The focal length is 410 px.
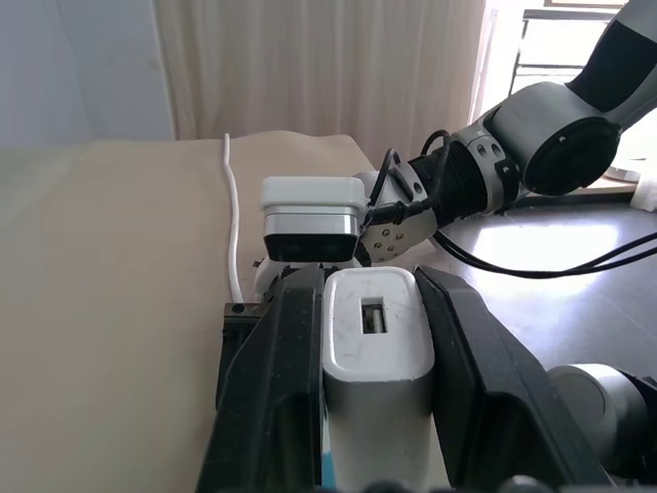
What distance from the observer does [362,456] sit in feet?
0.27

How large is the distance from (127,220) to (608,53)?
42.2cm

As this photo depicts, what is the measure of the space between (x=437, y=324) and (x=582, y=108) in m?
0.26

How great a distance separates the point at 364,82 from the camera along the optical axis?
1.41 meters

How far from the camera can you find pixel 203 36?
4.040ft

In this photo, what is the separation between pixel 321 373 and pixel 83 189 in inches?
20.02

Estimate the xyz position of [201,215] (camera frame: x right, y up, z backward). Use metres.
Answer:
(-0.131, 0.035, -0.419)

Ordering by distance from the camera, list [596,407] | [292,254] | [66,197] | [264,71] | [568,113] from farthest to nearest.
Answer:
1. [264,71]
2. [66,197]
3. [596,407]
4. [568,113]
5. [292,254]

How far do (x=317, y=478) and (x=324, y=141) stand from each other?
0.61m

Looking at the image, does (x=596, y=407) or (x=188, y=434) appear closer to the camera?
(x=188, y=434)

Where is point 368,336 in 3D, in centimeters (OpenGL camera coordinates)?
(0.8, -1.7, -7.8)

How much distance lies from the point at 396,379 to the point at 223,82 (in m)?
1.41

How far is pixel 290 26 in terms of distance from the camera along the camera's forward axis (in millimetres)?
1262

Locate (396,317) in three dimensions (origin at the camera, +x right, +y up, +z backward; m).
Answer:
(0.014, -0.014, -0.081)

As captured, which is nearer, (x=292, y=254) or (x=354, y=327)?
(x=354, y=327)

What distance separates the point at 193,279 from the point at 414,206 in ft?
0.59

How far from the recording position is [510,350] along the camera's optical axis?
6.8 centimetres

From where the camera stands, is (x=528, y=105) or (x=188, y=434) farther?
(x=528, y=105)

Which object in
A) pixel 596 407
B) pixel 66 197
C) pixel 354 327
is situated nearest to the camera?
pixel 354 327

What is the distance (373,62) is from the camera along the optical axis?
1.38 m

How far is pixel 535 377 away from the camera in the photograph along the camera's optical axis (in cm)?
6.4

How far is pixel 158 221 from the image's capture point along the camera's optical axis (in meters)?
0.41

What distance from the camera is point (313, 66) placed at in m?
1.34
